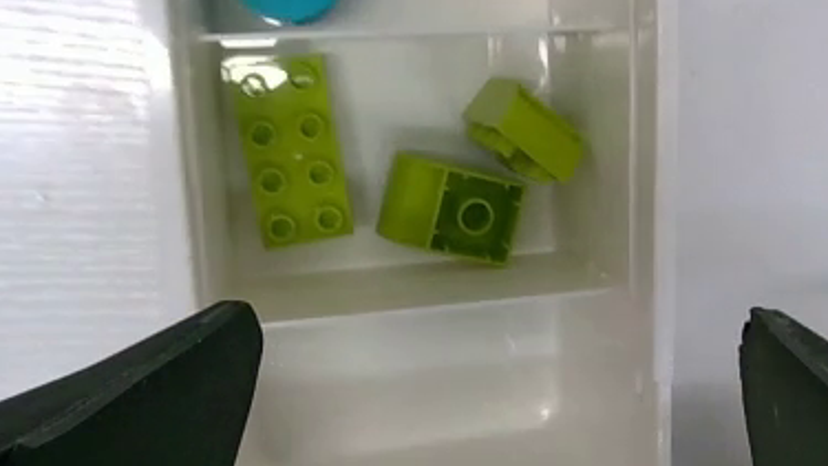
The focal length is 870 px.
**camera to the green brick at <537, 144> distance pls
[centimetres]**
29.1cm

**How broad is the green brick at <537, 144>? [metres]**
0.023m

